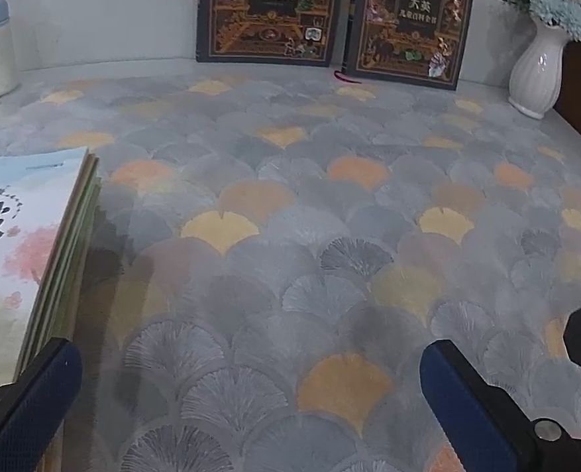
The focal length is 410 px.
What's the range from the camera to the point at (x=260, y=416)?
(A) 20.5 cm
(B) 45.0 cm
(A)
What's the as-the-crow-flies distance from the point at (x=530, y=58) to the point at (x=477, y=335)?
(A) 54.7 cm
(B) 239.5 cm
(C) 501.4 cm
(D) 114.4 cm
(A)
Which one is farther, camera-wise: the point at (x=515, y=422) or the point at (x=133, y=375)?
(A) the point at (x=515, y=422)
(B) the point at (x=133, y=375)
(B)
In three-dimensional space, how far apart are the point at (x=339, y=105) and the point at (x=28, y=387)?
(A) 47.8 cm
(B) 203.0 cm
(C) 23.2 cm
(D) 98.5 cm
(A)
